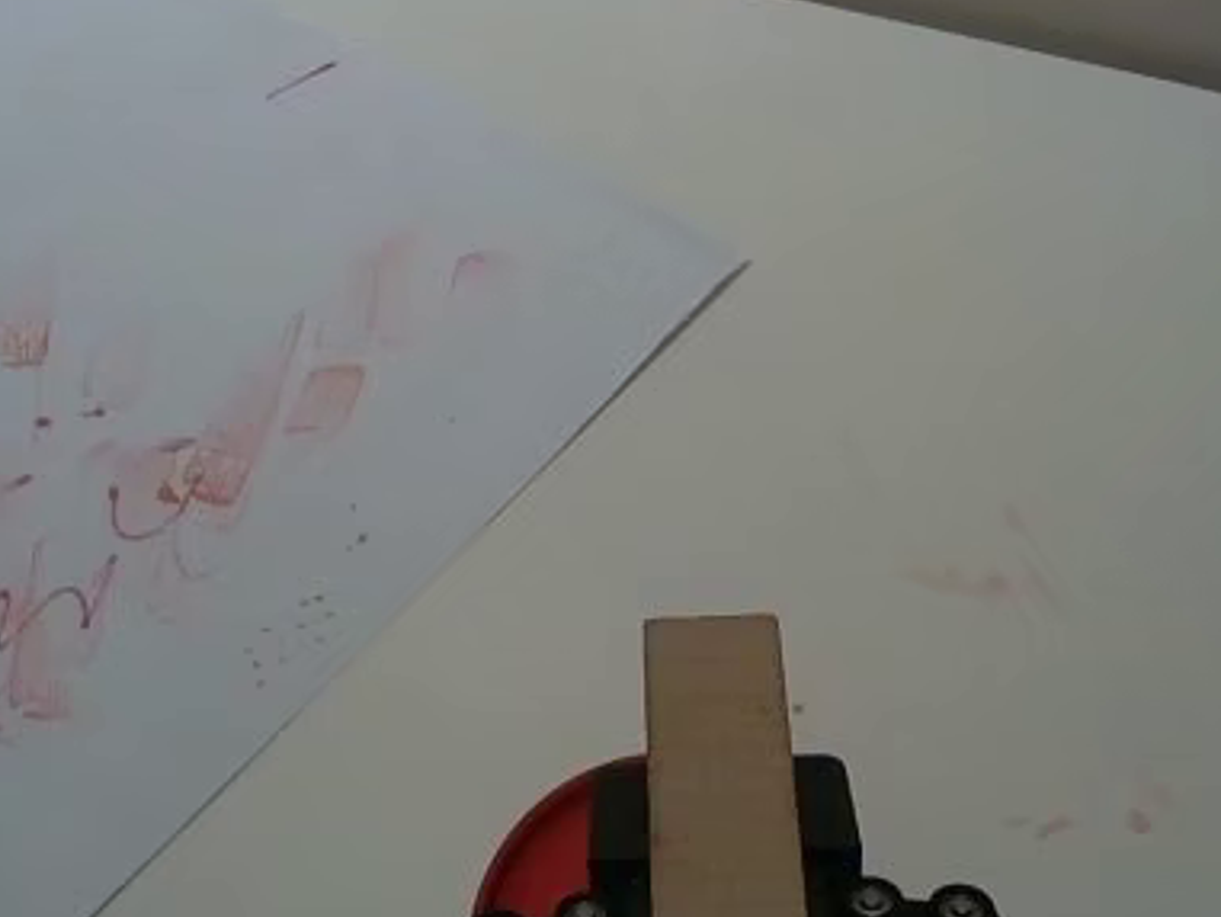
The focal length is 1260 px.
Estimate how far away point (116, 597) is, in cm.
25.0
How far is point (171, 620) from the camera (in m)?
0.248
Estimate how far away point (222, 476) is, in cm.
26.4
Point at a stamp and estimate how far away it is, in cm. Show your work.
Location: (716, 812)
Edges: (647, 826), (801, 819)
Size in pixels = √((801 - 647)² + (826 - 819)²) = 154 px
Real size ≈ 1.8 cm
Distance from the camera = focal length · real size / size in pixels = 1260 · 1.8 / 154 = 14.7 cm
